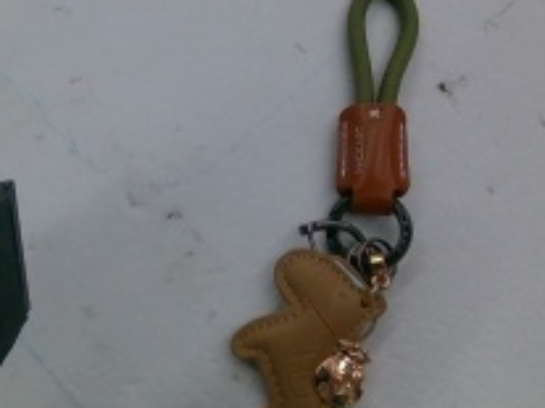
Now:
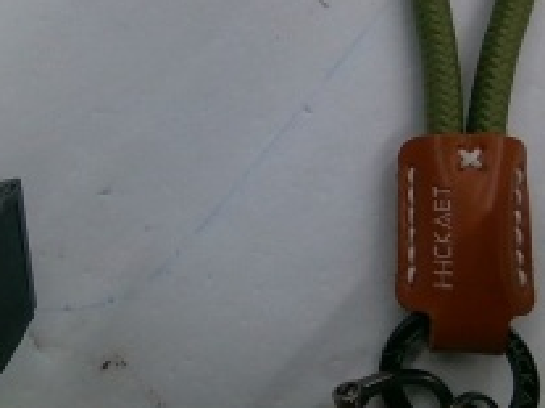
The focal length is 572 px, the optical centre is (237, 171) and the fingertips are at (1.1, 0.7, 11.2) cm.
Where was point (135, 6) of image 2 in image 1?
[200, 44]
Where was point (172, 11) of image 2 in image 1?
[220, 48]
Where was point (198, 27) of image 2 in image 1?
[234, 57]
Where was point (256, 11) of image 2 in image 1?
[266, 52]
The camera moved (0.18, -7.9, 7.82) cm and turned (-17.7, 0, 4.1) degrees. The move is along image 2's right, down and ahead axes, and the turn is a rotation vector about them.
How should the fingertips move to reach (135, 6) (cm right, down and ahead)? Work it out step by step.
Same point in image 1: (200, 44)
Lens distortion: small
With the camera's turn undone = (200, 44) rotated by (17.7, 0, -4.1) degrees = (178, -158)
Disparity in y = -158 − 6 = -164 px
Pixels from centre = -158 − 171 = -329 px
Depth = (focal length × move down − pixels from centre × move ahead) / disparity = (572 × (-7.9) − (-329) × 7.82) / (-164) = (-4518.8 − (-2572.78)) / (-164) = -1946.02 / (-164) = 11.9 cm
Right of the camera = (x − centre x) × depth / focal length = (135 − 237) × 11.9 / 572 = -2.1 cm
Down from the camera = (y − centre y) × depth / focal length = (6 − 171) × 11.9 / 572 = -3.4 cm
From the fingertips = (right, down, depth) − fingertips = (-2.1, -3.4, 11.9) − (1.1, 0.7, 11.2) = (-3.2, -4.1, 0.7) cm
Is that point where the fingertips would close? no
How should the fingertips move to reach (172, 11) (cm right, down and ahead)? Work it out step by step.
Same point in image 1: (220, 48)
Lens distortion: small
With the camera's turn undone = (220, 48) rotated by (17.7, 0, -4.1) degrees = (201, -155)
Disparity in y = -155 − 11 = -166 px
Pixels from centre = -155 − 171 = -326 px
Depth = (focal length × move down − pixels from centre × move ahead) / disparity = (572 × (-7.9) − (-326) × 7.82) / (-166) = (-4518.8 − (-2549.32)) / (-166) = -1969.48 / (-166) = 11.9 cm
Right of the camera = (x − centre x) × depth / focal length = (172 − 237) × 11.9 / 572 = -1.4 cm
Down from the camera = (y − centre y) × depth / focal length = (11 − 171) × 11.9 / 572 = -3.3 cm
From the fingertips = (right, down, depth) − fingertips = (-1.4, -3.3, 11.9) − (1.1, 0.7, 11.2) = (-2.5, -4.0, 0.7) cm
Is that point where the fingertips would close? no
